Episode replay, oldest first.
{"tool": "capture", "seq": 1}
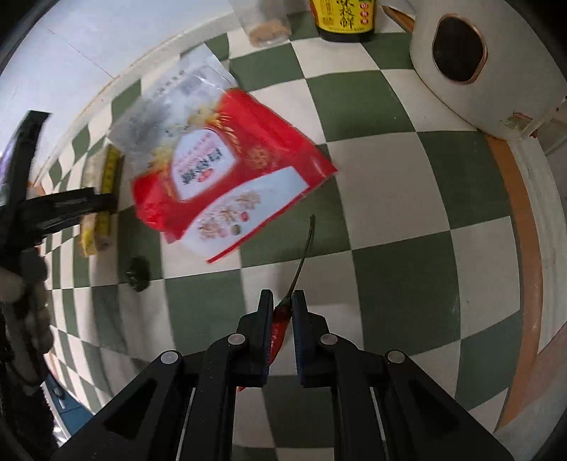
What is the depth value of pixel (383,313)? 11.6 centimeters
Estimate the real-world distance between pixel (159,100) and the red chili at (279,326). 25.3 centimeters
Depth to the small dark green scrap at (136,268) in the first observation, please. 16.5 centimeters
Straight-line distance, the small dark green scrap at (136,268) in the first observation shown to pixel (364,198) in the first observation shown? 19.5 centimeters
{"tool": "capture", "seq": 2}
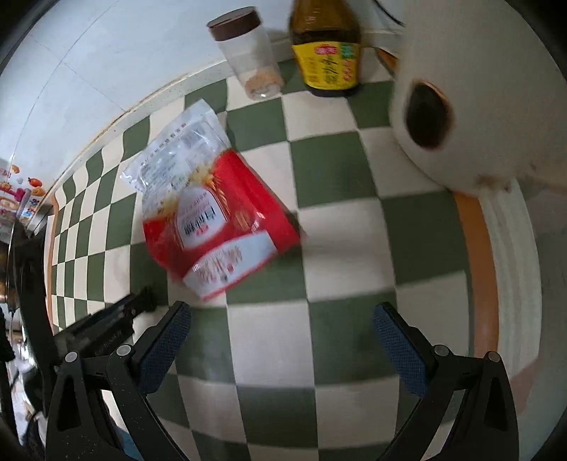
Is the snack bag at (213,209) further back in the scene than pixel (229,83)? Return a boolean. False
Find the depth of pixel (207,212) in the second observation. 19.5 centimeters
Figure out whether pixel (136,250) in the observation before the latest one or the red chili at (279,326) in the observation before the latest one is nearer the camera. The red chili at (279,326) in the observation before the latest one
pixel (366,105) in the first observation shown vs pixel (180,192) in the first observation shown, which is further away Pixel (180,192) in the first observation shown
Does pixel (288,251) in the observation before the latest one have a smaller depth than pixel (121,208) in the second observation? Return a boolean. True
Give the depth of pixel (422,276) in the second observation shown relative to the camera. 14.2 centimeters
